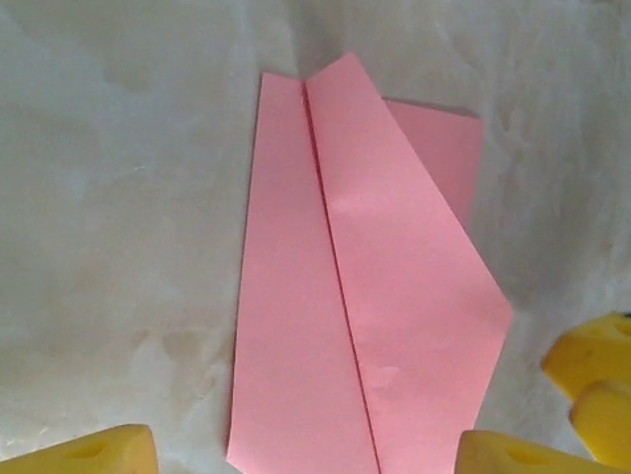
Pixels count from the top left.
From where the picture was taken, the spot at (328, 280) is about 151 mm away.
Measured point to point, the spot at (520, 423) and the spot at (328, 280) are 183 mm apart.
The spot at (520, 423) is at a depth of 274 mm.
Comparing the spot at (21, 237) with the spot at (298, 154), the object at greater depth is the spot at (298, 154).
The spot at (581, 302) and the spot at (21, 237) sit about 287 mm from each other.
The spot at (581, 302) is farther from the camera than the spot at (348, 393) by 124 mm.
